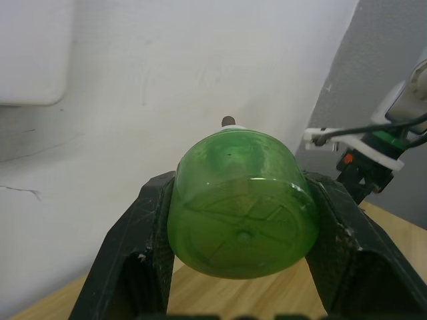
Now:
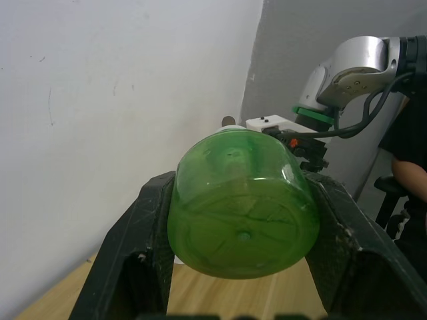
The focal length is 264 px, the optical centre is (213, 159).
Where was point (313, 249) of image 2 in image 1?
on the gripper
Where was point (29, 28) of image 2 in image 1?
[142, 14]
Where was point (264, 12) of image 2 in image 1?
[354, 20]
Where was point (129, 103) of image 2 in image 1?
[209, 96]
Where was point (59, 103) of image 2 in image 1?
[151, 86]
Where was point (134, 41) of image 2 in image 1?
[225, 36]
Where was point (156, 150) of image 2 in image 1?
hidden
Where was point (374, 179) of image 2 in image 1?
out of view
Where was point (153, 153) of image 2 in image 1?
hidden
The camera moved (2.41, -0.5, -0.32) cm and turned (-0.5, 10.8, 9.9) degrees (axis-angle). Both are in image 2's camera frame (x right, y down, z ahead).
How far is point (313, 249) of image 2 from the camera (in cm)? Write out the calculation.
Match in image 1: it moves with the camera, so can't triangulate
Depth by eye ≈ 7.6 cm
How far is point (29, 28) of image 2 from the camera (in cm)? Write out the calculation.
Match in image 1: (142, 14)
Lens distortion: small
Corrected for the turn = (142, 14) rotated by (0.5, -10.8, -9.9) degrees = (58, 19)
Disparity in x = 58 - 29 = 29 px
Pixels from centre = 58 - 213 = -155 px
Depth = (focal length · move right - pixels from centre · move ahead) / disparity = (264 · 2.41 - (-155) · (-0.32)) / 29 = (636.24 - 49.6) / 29 = 586.64 / 29 = 20.2 cm
